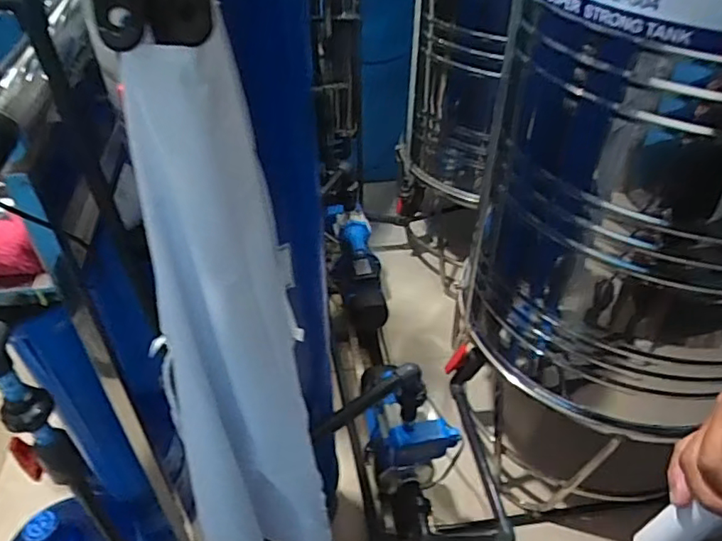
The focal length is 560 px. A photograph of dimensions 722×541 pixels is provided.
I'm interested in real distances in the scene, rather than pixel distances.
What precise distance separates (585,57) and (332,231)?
1.071 m

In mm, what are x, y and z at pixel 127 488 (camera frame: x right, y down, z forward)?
(-425, 398, 1016)

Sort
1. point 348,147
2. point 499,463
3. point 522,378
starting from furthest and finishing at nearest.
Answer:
point 348,147 → point 499,463 → point 522,378

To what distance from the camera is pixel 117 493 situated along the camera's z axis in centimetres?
102.6

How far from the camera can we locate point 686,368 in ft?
3.516

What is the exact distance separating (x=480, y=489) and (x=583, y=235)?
2.715 ft

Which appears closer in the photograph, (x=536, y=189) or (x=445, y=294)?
(x=536, y=189)

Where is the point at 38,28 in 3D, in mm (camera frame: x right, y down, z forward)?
(-293, -220, 507)

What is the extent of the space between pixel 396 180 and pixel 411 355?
93.3 cm

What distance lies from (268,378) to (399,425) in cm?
56.7

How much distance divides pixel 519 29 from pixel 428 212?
3.986 ft

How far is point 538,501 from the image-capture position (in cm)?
146.6

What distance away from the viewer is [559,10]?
0.858m

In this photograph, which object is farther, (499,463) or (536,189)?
(499,463)

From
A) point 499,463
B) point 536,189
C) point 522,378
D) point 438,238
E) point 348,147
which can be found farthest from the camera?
point 438,238

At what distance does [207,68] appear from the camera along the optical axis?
16.35 inches

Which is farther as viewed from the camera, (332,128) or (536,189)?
(332,128)

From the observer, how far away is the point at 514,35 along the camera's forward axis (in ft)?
3.176

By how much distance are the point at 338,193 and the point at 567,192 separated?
0.893 metres

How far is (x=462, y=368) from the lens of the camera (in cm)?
151.9

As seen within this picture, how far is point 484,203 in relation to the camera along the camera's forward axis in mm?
1317

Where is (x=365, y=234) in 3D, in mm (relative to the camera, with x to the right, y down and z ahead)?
(15, -114, 1779)

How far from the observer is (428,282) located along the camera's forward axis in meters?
2.133
